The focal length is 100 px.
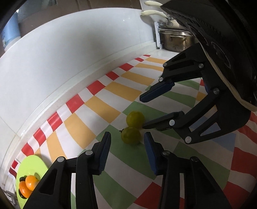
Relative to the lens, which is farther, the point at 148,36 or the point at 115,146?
the point at 148,36

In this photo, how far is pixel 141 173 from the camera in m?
0.107

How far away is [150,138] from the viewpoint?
9.5 centimetres

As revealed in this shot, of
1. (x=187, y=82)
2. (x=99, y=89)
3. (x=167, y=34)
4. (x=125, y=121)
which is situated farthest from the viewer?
(x=167, y=34)

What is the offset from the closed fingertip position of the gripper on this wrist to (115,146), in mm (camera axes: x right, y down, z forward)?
(-18, 22, 13)

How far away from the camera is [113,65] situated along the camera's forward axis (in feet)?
1.006

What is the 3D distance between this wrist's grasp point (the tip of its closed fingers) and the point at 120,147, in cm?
2.6

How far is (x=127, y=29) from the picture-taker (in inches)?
11.76

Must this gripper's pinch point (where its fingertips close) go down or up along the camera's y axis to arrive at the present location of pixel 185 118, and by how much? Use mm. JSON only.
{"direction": "up", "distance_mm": 26}

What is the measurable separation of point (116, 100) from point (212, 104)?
0.184 metres

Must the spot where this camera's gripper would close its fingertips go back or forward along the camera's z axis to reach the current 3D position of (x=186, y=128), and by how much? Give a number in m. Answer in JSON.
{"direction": "back", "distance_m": 0.044}

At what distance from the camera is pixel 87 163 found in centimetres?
6.2

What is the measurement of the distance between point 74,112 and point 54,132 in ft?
0.247

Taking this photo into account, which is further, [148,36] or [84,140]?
[148,36]

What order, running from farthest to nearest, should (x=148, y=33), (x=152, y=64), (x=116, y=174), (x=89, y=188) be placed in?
(x=148, y=33), (x=152, y=64), (x=116, y=174), (x=89, y=188)

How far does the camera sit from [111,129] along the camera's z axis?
0.548 feet

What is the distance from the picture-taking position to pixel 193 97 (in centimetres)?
17.6

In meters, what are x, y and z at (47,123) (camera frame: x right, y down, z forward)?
(-0.206, 0.036, 0.193)

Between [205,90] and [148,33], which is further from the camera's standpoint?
[148,33]

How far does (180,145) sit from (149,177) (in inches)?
2.43

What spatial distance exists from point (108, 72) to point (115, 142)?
0.760ft

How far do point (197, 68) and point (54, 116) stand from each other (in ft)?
0.988

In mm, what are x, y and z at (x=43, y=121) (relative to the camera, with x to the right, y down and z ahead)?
(-219, 32, 187)

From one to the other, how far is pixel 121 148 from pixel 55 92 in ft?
0.724

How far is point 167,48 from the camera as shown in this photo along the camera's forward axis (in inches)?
16.96

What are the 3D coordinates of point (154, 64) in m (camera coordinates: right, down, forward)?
(0.097, -0.156, 0.315)

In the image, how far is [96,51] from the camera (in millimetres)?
256
